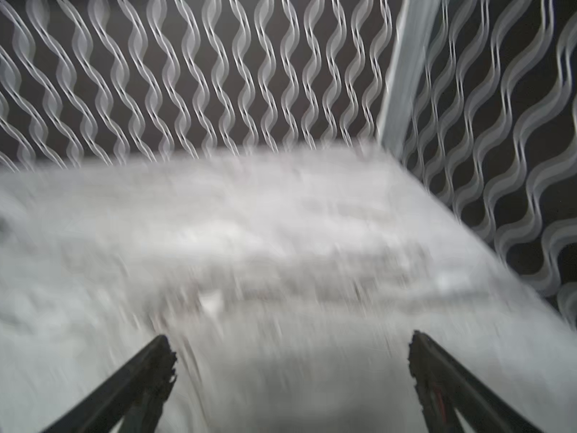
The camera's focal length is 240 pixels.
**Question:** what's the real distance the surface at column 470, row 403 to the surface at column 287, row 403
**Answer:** Approx. 5.4in

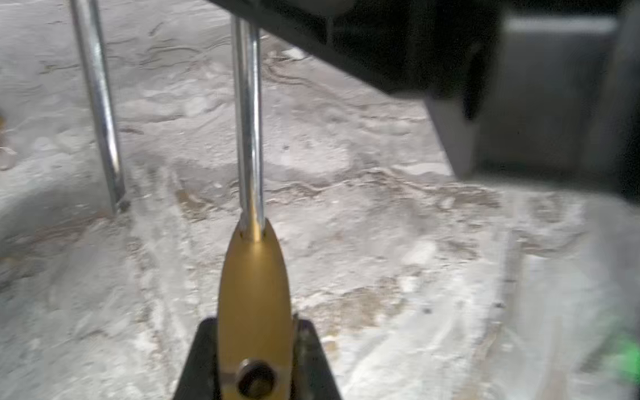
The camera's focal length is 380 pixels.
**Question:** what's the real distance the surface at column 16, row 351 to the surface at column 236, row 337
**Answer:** Approx. 8.6in

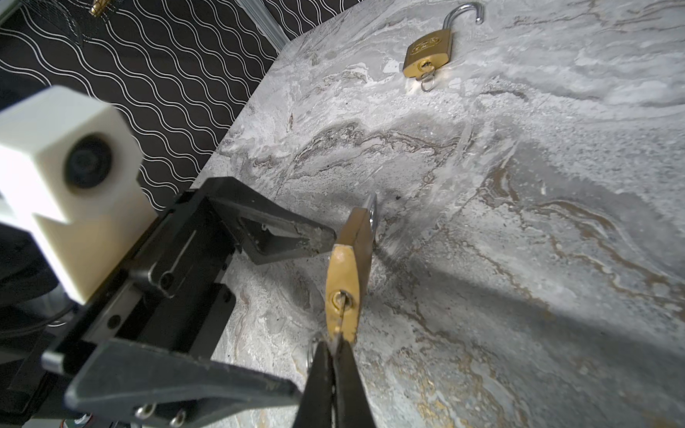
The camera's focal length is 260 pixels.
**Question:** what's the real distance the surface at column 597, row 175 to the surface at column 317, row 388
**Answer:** Approx. 7.2in

